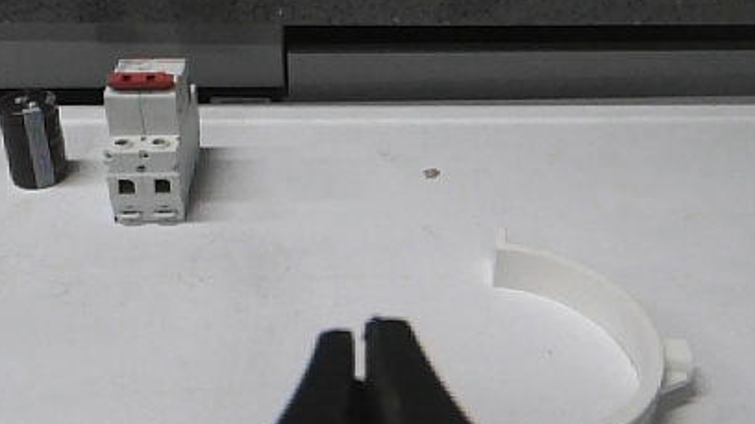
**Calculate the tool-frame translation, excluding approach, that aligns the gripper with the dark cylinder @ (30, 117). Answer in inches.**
7 in to the left, 3 in down

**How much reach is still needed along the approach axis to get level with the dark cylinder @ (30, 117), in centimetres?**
approximately 35 cm

